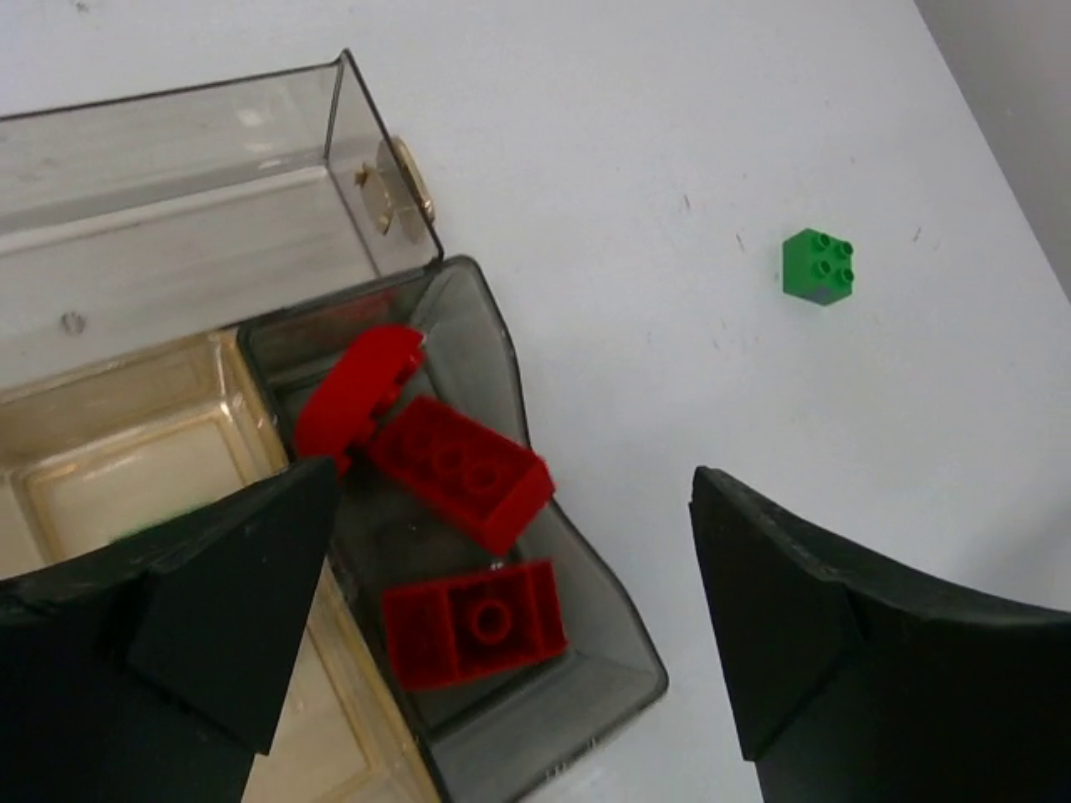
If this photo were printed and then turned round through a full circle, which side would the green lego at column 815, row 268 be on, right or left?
right
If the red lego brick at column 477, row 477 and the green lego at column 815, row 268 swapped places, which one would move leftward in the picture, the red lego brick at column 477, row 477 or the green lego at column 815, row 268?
the green lego
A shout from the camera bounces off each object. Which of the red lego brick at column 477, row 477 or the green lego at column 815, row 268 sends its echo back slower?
the green lego
